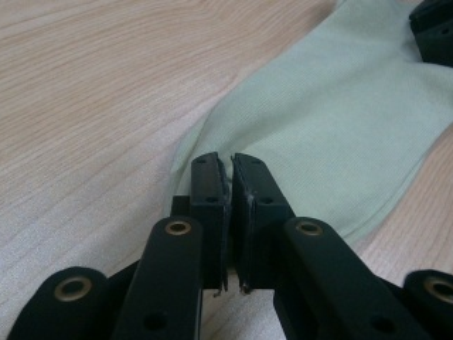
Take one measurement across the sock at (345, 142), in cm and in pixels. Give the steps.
Real span ~ 7.3 cm
Edges: (262, 68), (402, 192)
Span in the image = sqrt((402 - 262)**2 + (192 - 68)**2) = 187 px
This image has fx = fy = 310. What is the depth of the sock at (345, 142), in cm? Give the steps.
Distance from the camera = focal length * real span / span in the image = 310 * 7.3 / 187 = 12.1 cm
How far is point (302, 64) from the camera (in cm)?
13.3
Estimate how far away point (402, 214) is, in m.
0.123
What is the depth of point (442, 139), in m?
0.140
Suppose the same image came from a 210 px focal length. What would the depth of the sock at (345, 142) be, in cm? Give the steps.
Distance from the camera = focal length * real span / span in the image = 210 * 7.3 / 187 = 8.2 cm
